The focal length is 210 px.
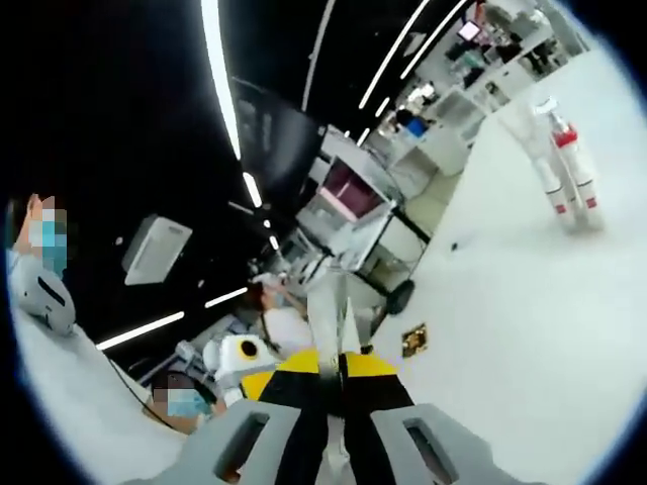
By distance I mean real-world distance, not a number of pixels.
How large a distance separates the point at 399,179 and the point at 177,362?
18.735 feet

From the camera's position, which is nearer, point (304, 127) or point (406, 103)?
point (304, 127)

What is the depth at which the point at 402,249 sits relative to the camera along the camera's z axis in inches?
76.69

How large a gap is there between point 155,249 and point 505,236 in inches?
110.81

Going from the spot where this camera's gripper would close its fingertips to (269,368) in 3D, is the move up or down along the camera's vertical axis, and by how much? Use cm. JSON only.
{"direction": "down", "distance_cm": 8.0}

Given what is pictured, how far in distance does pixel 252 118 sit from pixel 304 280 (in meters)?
1.085

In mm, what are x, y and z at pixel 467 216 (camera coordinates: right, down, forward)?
(329, -91, 462)

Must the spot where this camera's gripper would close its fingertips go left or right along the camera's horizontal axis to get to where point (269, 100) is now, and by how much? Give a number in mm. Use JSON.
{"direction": "left", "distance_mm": 198}

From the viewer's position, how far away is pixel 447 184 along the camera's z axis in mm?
2623

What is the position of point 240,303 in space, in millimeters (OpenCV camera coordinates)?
(-2338, 1227, 4720)

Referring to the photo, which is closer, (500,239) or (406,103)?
(500,239)

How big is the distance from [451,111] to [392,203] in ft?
5.214

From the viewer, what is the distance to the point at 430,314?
0.376 m

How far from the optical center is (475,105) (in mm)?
1169

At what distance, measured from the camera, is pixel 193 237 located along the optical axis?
115.63 inches

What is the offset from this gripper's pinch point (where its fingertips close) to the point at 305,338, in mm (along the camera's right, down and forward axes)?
(-215, 512, 1197)

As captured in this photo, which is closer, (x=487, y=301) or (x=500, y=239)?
(x=487, y=301)

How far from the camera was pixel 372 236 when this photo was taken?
2.105 ft

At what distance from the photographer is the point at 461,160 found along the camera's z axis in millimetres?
2186

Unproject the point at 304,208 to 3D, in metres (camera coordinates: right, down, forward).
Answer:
(-0.779, -1.085, 5.126)

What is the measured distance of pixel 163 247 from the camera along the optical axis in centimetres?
192.0

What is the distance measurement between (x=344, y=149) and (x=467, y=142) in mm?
2927

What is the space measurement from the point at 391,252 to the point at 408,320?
5.164 feet

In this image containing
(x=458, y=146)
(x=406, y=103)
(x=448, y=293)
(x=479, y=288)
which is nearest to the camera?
(x=479, y=288)

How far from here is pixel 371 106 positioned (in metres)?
4.197

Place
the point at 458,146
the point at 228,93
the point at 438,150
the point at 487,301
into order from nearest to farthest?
the point at 487,301 < the point at 228,93 < the point at 458,146 < the point at 438,150

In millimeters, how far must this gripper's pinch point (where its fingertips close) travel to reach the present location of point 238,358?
149
